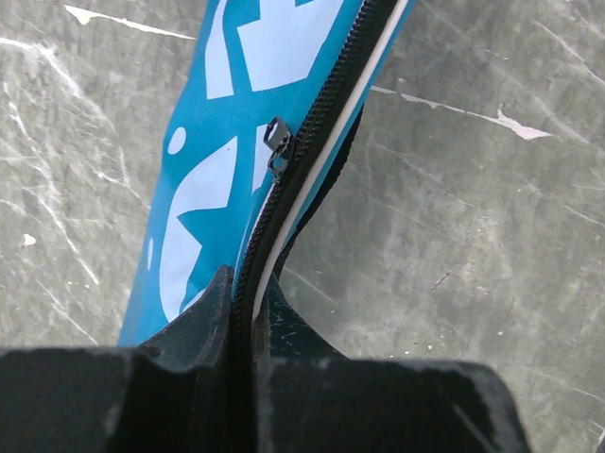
> i need the depth for the surface at x=126, y=186
292 millimetres
> between the surface at x=514, y=57 and the surface at x=77, y=238 which is further from camera
the surface at x=77, y=238
> What distance is the surface at x=386, y=76 from the camera at?
255 millimetres
> From where this photo was taken, how far away is the surface at x=444, y=124?
256 millimetres
> distance from camera to the surface at x=371, y=155?
265 millimetres
